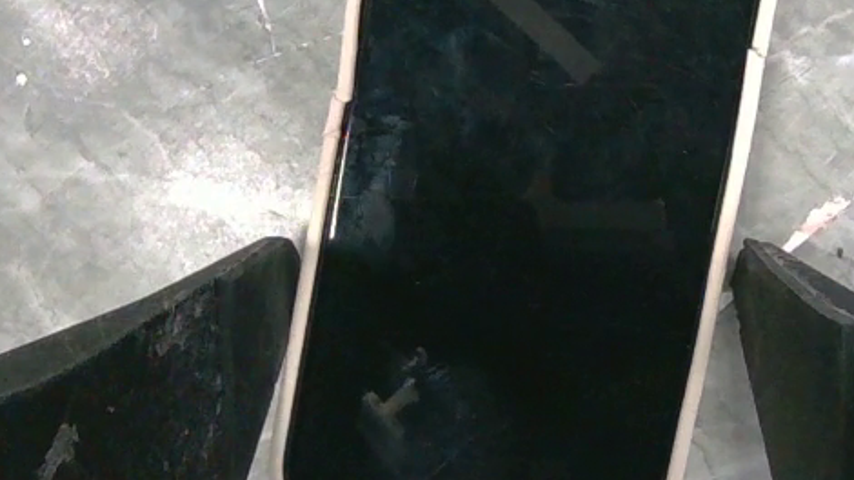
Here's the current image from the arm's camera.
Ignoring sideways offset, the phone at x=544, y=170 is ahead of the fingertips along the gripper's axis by 13 mm.
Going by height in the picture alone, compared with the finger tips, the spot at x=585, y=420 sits lower.
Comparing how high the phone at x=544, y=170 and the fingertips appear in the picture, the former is higher.
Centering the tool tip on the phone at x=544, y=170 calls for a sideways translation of 6 mm to the right.
